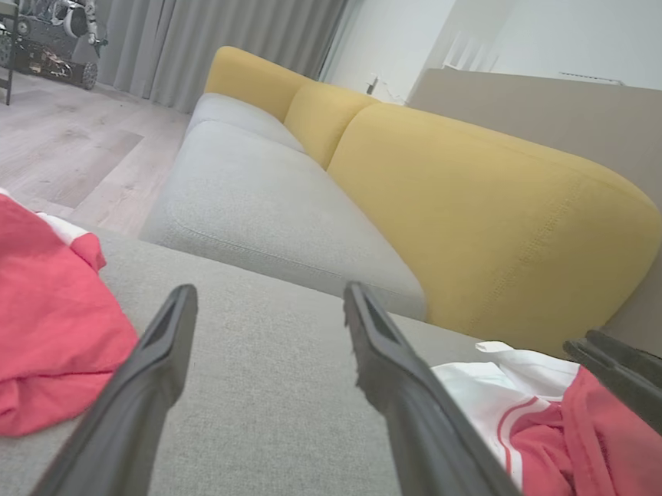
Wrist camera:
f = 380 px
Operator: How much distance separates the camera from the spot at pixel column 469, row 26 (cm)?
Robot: That's 183.6 cm.
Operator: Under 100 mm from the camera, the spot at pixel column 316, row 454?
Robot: Nope
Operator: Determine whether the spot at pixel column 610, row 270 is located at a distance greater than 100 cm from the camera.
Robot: Nope
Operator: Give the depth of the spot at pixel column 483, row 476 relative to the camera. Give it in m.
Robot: I'd estimate 0.058 m.
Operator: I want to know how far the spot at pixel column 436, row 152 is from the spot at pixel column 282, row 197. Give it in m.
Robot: Roughly 0.438 m.
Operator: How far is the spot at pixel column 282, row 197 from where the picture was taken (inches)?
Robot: I'd say 32.4 in.
